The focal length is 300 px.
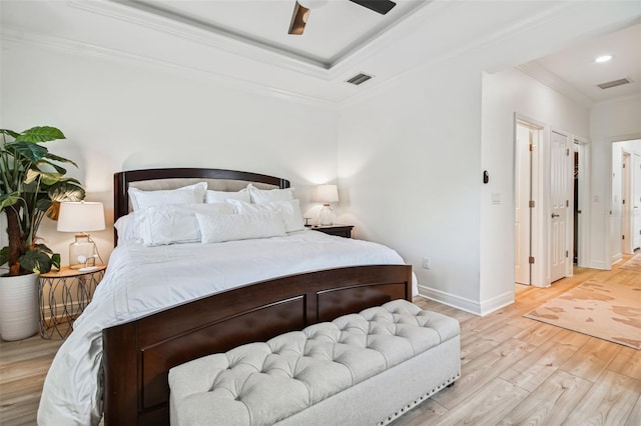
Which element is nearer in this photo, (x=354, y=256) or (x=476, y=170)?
(x=354, y=256)

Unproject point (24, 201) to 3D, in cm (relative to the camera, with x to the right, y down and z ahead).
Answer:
(-254, -10, 255)

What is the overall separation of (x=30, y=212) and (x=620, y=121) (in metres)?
7.55

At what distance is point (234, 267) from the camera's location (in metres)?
1.67

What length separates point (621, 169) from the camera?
5.50m

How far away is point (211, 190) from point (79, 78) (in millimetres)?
1647

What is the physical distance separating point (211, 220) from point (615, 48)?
4530mm

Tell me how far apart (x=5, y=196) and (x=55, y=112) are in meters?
1.01

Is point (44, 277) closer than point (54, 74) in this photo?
Yes

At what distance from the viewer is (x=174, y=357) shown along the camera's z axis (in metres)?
1.42

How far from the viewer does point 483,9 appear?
2393 millimetres

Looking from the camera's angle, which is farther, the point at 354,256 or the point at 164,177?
the point at 164,177

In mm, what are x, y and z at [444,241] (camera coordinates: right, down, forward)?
(1347, 311, 3229)

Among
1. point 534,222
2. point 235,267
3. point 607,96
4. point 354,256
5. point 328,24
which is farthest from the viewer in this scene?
point 607,96

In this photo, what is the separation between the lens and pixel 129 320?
4.30ft

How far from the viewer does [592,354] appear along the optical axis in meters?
2.20

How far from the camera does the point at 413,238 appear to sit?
359 centimetres

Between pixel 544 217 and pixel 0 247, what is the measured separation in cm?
584

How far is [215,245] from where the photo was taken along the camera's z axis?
2.30m

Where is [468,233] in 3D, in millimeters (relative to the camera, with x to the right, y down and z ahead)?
(1492, 207, 2994)

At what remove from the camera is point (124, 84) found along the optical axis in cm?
317

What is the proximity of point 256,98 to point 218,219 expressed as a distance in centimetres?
222

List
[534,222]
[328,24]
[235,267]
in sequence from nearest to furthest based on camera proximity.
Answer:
[235,267], [328,24], [534,222]
